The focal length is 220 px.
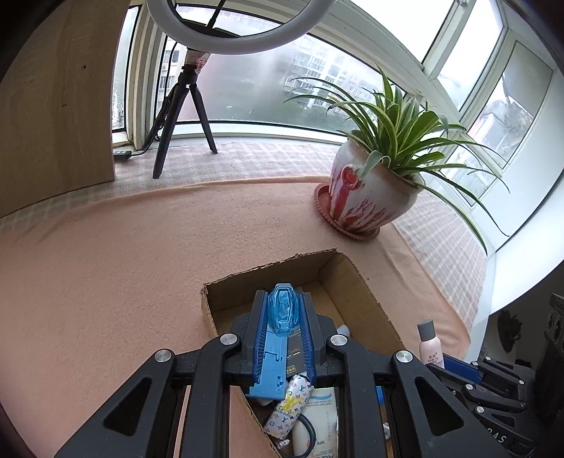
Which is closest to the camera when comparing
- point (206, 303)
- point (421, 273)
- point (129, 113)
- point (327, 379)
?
point (327, 379)

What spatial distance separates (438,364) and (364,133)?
318 mm

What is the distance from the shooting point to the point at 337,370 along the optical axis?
0.217ft

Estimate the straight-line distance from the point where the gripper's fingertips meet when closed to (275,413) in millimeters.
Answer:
121

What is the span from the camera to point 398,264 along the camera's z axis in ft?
1.26

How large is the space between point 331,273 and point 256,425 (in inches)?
7.79

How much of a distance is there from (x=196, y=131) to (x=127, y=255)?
33.4cm

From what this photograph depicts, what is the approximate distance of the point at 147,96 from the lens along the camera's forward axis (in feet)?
0.93

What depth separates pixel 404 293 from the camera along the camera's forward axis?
341 millimetres

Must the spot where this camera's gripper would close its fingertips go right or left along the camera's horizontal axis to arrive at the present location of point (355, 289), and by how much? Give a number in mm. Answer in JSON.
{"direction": "right", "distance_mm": 86}

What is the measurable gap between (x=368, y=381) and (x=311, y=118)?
67.2 centimetres

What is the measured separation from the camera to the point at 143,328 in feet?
0.59

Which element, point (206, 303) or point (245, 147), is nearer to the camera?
point (206, 303)

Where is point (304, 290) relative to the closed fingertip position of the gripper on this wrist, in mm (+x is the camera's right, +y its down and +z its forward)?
(27, 29, 142)

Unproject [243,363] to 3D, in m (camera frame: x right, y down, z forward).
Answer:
(-0.015, 0.044, 0.069)

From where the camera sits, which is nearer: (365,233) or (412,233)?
(365,233)

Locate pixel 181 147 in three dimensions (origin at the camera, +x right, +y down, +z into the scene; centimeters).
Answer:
(-21.7, -19.7, 39.2)

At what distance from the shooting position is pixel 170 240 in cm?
25.5

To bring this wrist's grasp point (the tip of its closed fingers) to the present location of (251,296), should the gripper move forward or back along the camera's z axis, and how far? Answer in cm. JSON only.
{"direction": "forward", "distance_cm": 10.0}

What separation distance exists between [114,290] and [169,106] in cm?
28.7

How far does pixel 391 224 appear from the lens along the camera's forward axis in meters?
0.47

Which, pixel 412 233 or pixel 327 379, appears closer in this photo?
pixel 327 379

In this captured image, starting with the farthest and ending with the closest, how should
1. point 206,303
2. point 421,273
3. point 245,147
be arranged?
point 245,147, point 421,273, point 206,303

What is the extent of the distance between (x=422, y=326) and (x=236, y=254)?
0.23 meters

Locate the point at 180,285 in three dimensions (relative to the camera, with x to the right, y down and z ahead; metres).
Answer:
(-0.118, 0.051, 0.226)

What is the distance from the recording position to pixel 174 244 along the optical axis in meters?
0.25

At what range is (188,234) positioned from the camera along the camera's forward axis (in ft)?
0.89
